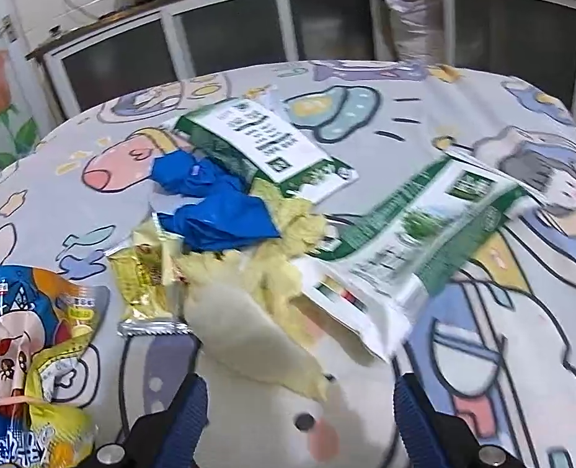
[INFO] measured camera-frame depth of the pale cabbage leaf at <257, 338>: 0.156 m
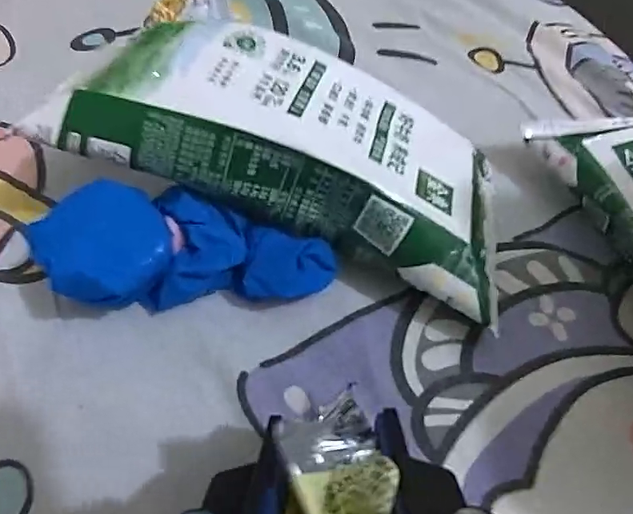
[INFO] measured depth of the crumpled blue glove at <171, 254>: 0.140 m
